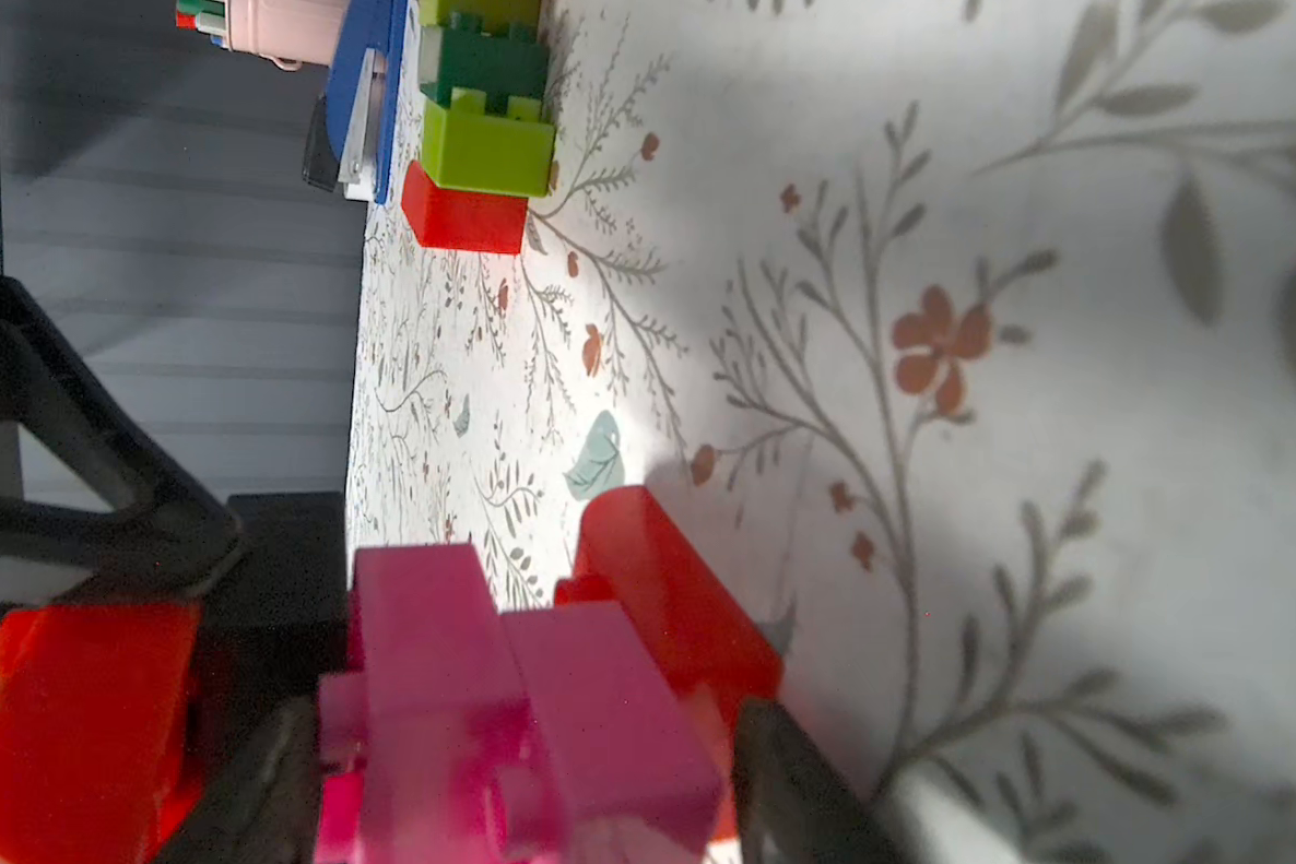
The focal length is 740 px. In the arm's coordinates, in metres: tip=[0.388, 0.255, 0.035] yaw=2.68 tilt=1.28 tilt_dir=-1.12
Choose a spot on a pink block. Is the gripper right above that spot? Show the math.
Pink block: at (605, 803)
Spot straight below the gripper: (545, 744)
Error right in the image ≈ 0.014 m
Error up in the image ≈ -0.001 m
Image right, in the arm's axes = (cos(yaw), sin(yaw)) = (cos(2.68), sin(2.68)) = (-0.895, 0.445)
Image up, in the arm's axes = (-sin(yaw), cos(yaw)) = (-0.445, -0.895)
Move = error right × image right + error up × image up = 0.014 × (-0.895, 0.445) + (-0.001) × (-0.445, -0.895) = (-0.012, 0.007) m
New position = tip + move = (0.388, 0.255) + (-0.012, 0.007) = (0.376, 0.262) m
Distance to move = √((-0.012)² + 0.007²) = 0.014 m
Lined up (within 0.02 m)? 0.014 < 0.02, so yes
